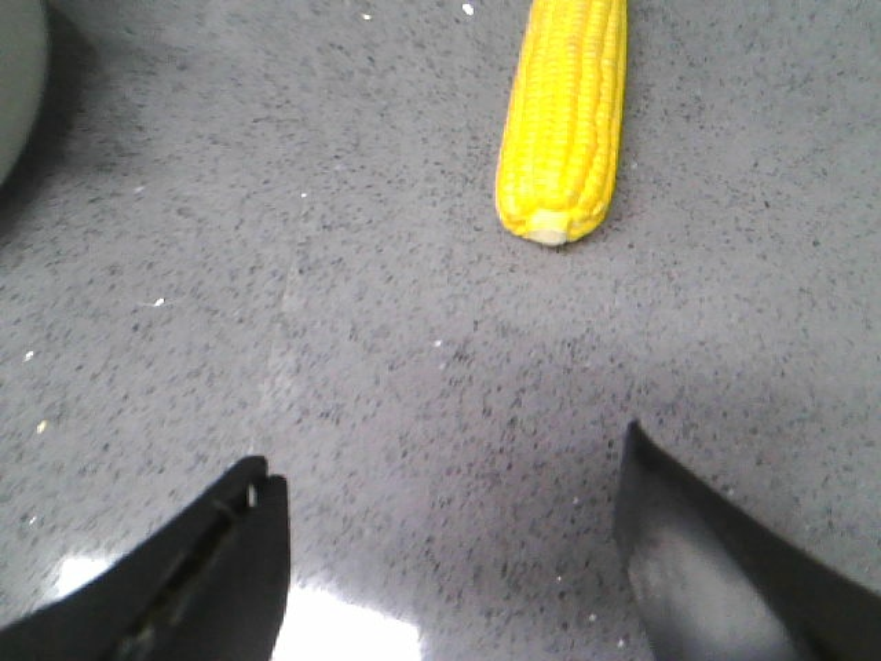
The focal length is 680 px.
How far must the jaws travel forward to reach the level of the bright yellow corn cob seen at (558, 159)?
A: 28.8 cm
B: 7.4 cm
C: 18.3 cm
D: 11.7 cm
C: 18.3 cm
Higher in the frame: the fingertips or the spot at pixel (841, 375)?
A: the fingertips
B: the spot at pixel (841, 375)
B: the spot at pixel (841, 375)
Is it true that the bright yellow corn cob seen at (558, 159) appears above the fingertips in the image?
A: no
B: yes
B: yes
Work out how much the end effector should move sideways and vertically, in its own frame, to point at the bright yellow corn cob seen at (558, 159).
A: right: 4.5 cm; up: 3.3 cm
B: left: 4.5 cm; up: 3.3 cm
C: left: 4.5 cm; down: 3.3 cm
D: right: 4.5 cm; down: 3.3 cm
A: right: 4.5 cm; up: 3.3 cm
